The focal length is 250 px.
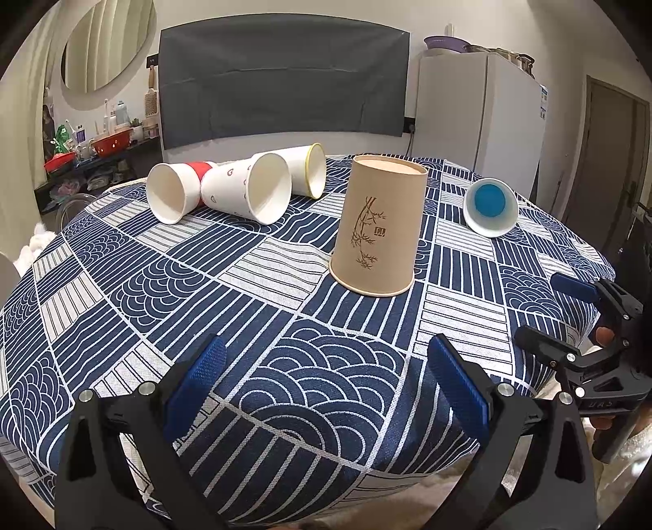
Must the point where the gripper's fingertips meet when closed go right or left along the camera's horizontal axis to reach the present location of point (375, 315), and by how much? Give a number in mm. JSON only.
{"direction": "right", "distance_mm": 33}

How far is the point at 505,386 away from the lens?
0.061 meters

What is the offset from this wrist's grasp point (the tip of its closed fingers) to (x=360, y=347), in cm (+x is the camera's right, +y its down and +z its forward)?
(2.1, 1.2, 0.8)

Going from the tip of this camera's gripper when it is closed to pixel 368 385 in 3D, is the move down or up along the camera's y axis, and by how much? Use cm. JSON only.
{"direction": "down", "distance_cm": 2.6}

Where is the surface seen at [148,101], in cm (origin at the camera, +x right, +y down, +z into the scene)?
(-76.9, -71.8, 71.2)

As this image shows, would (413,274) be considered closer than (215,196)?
Yes

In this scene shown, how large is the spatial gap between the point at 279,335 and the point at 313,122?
1.088 metres

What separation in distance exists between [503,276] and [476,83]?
0.937 m

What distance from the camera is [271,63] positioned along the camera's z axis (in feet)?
2.556

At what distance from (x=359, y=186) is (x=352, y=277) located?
0.209 ft

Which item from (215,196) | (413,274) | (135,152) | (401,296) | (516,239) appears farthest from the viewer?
(135,152)

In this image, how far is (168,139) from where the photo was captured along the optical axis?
2.804 feet

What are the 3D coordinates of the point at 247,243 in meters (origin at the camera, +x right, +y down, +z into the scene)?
(-0.073, -0.021, 0.226)

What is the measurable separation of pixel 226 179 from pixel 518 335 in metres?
0.289

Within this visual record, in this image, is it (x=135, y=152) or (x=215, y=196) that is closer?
(x=215, y=196)

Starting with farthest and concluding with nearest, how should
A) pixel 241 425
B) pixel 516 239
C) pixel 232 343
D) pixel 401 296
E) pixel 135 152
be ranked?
pixel 135 152, pixel 516 239, pixel 401 296, pixel 232 343, pixel 241 425

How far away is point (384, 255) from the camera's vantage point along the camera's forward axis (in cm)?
16.0

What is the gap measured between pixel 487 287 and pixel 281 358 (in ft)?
0.590

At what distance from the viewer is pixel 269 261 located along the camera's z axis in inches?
8.05

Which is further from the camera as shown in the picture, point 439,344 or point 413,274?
point 413,274

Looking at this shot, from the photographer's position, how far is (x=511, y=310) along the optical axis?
163 millimetres

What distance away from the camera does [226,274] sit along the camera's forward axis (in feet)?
0.615

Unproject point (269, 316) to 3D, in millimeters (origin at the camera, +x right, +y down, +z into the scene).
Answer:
(-36, 32, 155)

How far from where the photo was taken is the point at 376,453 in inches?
3.45

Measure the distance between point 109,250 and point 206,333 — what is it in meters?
0.192

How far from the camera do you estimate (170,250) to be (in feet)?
0.690

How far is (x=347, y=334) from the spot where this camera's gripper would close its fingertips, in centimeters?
2.2
